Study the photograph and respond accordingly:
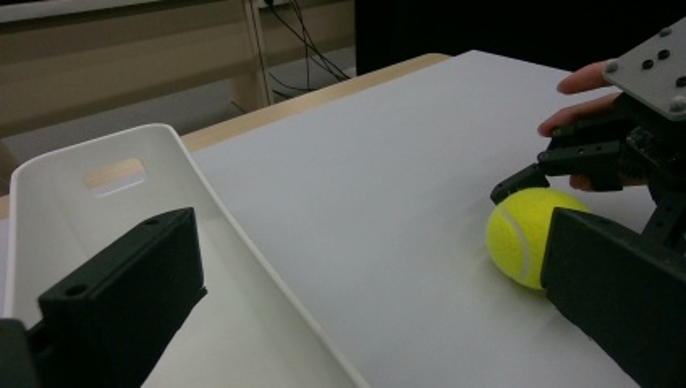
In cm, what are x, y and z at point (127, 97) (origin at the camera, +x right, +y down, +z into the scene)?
(-89.0, -39.8, 143.4)

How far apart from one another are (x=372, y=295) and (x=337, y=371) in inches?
5.06

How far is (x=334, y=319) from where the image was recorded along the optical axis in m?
0.234

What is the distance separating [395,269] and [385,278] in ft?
0.041

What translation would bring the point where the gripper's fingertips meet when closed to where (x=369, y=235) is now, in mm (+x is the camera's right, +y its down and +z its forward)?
(13, 27, 184)

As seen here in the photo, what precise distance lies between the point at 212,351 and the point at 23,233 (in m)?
0.121

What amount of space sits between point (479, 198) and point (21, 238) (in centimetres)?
33.3

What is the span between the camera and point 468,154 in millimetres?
399

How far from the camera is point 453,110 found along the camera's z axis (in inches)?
19.60

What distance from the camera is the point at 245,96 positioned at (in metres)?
1.748

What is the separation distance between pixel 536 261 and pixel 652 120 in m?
0.102

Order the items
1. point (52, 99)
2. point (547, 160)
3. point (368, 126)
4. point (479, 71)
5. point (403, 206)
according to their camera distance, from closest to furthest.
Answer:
point (547, 160)
point (403, 206)
point (368, 126)
point (479, 71)
point (52, 99)

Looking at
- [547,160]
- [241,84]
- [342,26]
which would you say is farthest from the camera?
[342,26]

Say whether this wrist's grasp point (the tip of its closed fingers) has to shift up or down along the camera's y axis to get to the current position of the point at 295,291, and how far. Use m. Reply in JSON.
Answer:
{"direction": "down", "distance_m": 0.062}

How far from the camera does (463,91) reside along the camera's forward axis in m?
0.557

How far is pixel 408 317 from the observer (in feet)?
0.766

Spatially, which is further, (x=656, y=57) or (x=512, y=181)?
(x=512, y=181)

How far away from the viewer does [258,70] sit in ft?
5.214

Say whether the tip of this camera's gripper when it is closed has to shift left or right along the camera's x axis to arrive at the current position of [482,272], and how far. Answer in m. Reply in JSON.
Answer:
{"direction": "right", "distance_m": 0.095}

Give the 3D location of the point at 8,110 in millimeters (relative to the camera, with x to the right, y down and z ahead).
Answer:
(-1207, -302, 1260)

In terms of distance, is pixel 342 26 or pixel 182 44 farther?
pixel 342 26

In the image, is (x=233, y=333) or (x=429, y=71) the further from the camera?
(x=429, y=71)

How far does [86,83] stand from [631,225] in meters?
1.675

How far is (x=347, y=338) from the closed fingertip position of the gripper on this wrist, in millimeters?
138

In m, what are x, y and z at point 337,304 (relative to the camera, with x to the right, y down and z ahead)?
(-0.004, 0.077, 0.243)

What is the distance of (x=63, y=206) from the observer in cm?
25.1

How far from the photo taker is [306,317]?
125mm
